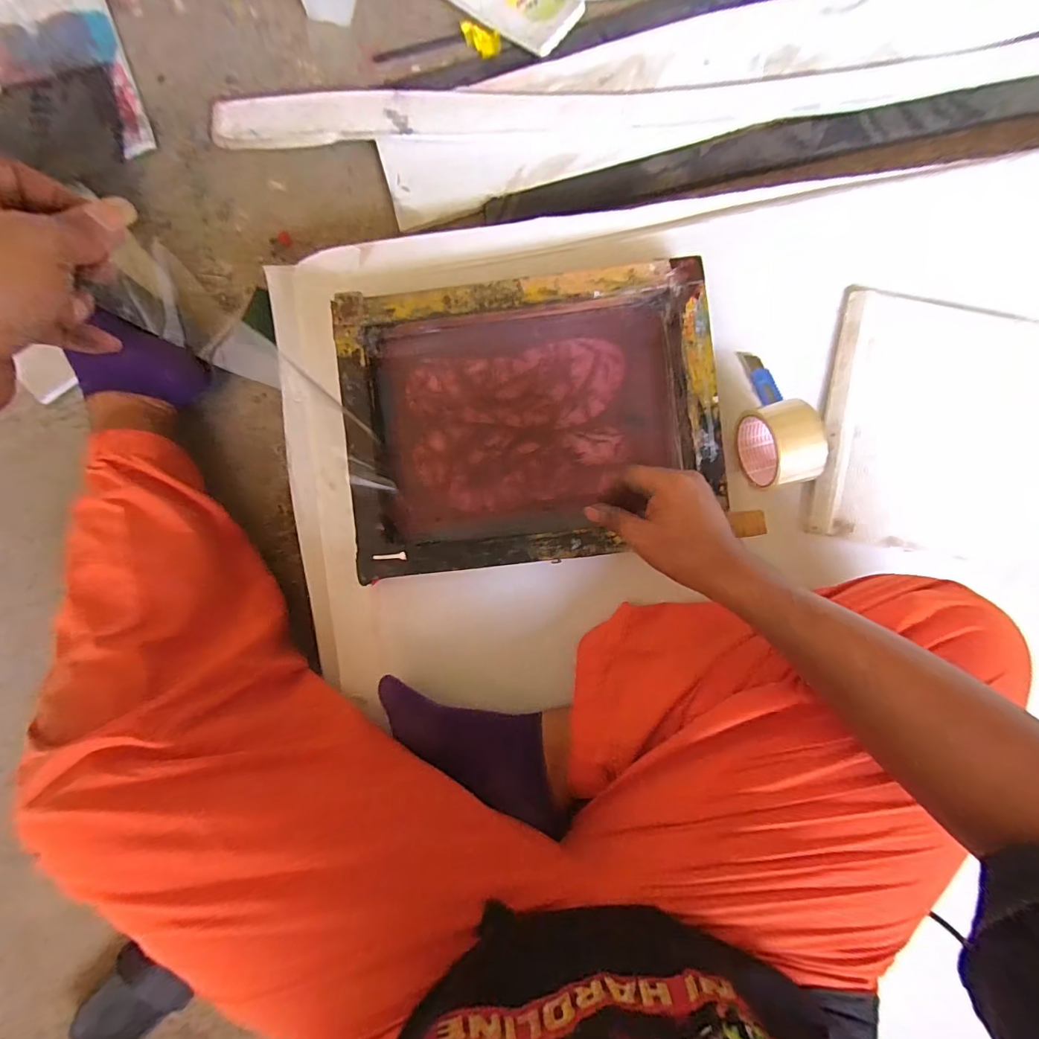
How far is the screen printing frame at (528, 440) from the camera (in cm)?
52.4
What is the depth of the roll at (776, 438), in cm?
50.9
